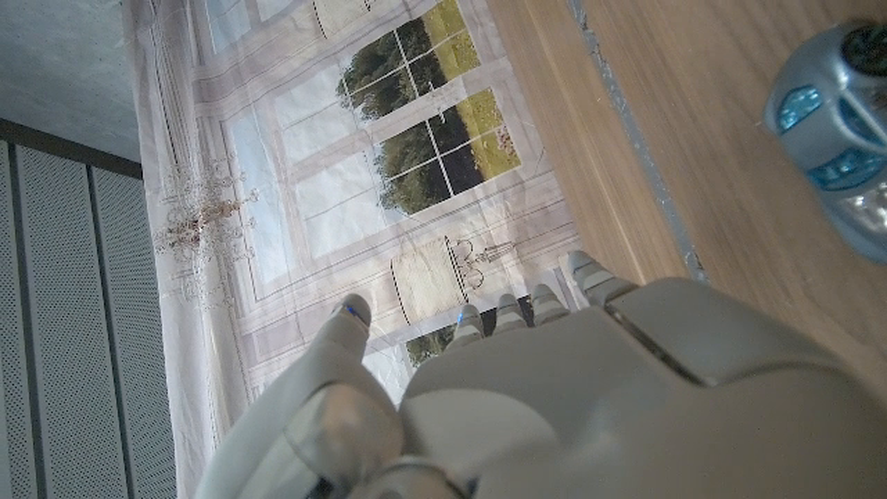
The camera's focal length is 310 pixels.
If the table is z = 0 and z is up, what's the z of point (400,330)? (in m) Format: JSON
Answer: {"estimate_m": 0.327}
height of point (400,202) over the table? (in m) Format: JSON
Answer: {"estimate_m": 0.264}
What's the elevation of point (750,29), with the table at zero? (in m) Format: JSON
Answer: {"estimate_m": 0.000}
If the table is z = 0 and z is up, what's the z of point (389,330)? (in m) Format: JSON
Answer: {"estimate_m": 0.345}
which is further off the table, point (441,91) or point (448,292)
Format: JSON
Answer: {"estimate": "point (448,292)"}
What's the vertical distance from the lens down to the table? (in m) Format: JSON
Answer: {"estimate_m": 0.130}
